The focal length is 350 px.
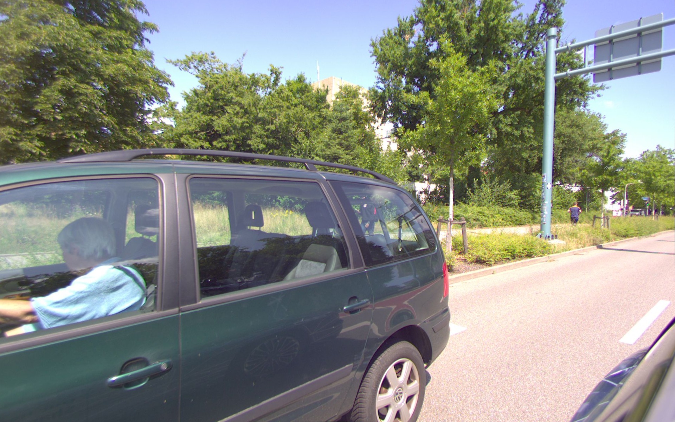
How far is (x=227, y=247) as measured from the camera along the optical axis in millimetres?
3136

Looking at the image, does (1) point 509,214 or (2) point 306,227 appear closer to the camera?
(2) point 306,227

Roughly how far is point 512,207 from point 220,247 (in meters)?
24.3

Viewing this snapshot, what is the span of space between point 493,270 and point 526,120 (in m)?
19.5

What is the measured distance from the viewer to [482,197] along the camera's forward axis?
2261 cm

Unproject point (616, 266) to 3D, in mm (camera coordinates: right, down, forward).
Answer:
(7445, 1506, 9182)

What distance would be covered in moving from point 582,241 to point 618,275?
6183 mm

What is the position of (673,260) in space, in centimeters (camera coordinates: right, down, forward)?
(1016, 153, 1043)

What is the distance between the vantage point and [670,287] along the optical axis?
6.71m

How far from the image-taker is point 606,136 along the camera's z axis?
36.1 metres

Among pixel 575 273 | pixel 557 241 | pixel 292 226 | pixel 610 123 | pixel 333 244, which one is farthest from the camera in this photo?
pixel 610 123

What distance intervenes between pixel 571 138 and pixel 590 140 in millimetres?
2587

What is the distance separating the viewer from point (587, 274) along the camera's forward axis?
805 cm

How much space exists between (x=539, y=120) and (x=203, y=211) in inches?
1102

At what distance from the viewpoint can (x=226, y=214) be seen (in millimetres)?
1612

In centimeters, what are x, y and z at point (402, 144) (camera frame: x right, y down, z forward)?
(180, -154, 898)

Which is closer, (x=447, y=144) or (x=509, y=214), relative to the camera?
(x=447, y=144)

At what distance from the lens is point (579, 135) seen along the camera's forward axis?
31.3 m

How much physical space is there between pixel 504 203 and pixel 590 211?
60.7 feet

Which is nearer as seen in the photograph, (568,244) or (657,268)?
(657,268)

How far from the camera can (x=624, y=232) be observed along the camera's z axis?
17647mm

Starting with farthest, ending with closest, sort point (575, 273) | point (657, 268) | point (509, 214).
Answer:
point (509, 214), point (657, 268), point (575, 273)

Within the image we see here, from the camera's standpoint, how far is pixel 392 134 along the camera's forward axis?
9.11 metres
